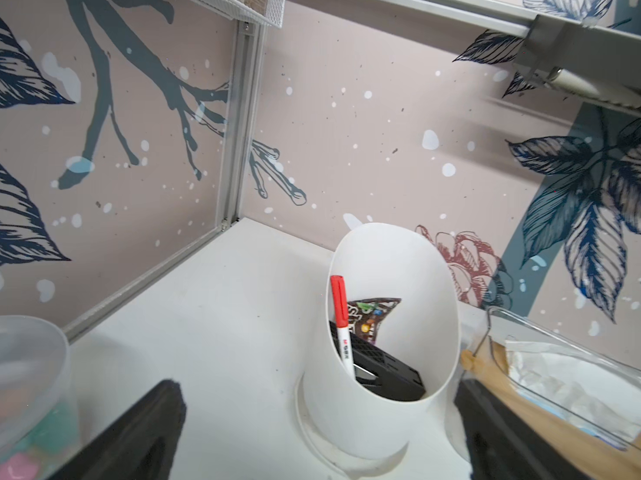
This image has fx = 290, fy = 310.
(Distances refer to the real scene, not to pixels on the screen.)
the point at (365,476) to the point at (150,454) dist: 23.4 centimeters
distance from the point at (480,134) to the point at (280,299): 42.3 centimeters
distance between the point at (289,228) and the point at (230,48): 32.9 centimeters
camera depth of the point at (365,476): 25.7 centimeters
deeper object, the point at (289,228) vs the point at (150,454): the point at (289,228)
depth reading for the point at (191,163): 48.7 centimeters
